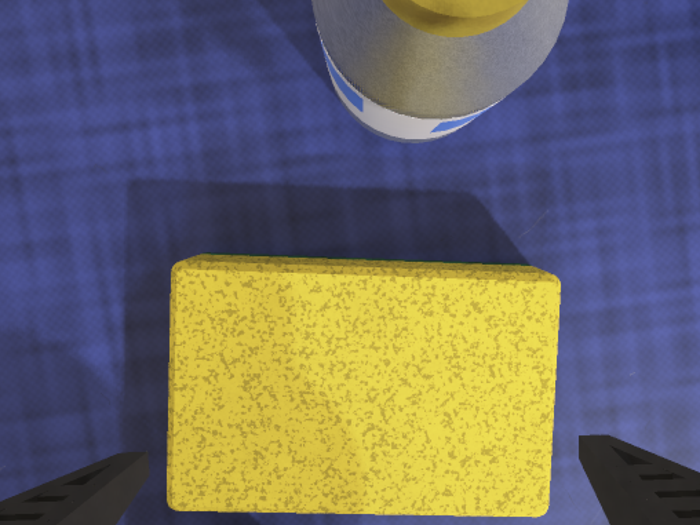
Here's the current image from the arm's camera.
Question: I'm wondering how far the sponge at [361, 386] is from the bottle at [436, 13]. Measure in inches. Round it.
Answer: 4

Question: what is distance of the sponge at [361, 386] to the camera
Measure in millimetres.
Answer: 188

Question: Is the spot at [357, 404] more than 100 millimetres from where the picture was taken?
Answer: yep

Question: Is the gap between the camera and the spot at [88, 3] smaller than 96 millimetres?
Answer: nope

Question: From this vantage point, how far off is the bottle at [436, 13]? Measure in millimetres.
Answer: 102

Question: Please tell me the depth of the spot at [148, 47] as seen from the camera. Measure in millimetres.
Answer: 212

